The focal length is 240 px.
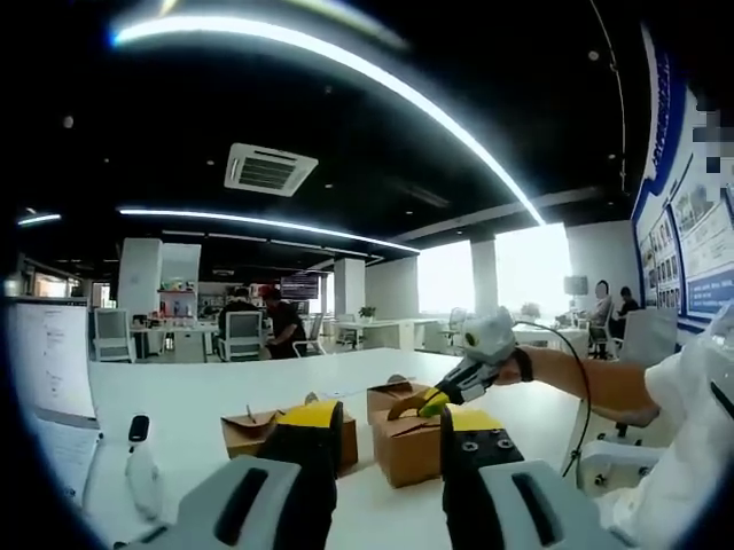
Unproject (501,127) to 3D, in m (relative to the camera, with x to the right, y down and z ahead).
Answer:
(1.201, -1.727, 1.825)

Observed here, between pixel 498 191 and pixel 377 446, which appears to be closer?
pixel 377 446

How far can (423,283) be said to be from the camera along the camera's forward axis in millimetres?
5620

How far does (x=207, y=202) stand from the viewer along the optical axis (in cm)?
270.9

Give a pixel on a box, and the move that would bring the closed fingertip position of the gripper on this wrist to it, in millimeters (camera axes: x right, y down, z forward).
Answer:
(404,445), offset (27, 138, 137)

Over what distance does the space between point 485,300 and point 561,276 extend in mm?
1650

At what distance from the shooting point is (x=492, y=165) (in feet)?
7.04

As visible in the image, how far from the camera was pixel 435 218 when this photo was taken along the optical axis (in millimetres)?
4434

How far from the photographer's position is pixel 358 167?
2662 millimetres

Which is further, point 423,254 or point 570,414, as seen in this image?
point 423,254

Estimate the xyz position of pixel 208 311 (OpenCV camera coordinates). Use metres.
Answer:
(-4.151, 0.365, 4.566)

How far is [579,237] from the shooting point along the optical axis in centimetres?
324.9

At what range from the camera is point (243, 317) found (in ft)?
7.59

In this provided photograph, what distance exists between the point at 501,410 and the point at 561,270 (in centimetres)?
432.0

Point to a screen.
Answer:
(52, 355)

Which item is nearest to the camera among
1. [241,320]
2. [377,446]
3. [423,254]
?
[377,446]

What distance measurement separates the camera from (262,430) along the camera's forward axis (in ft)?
0.82

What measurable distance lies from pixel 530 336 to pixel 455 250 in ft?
11.29

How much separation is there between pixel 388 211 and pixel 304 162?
217.3 cm
